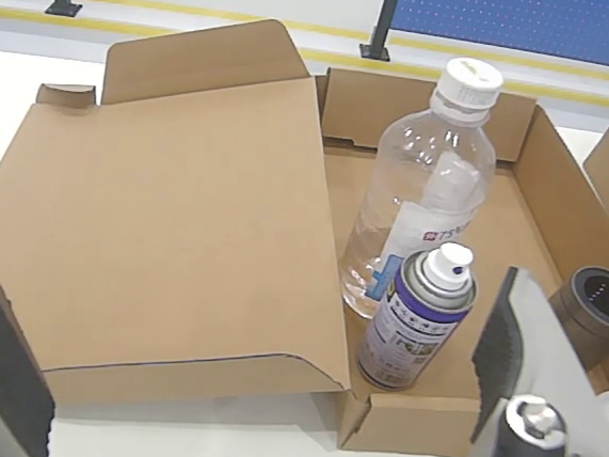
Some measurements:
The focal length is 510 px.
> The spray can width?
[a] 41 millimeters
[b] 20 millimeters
[a] 41 millimeters
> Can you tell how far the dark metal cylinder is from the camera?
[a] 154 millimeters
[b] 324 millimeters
[b] 324 millimeters
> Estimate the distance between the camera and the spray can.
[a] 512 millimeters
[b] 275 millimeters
[b] 275 millimeters
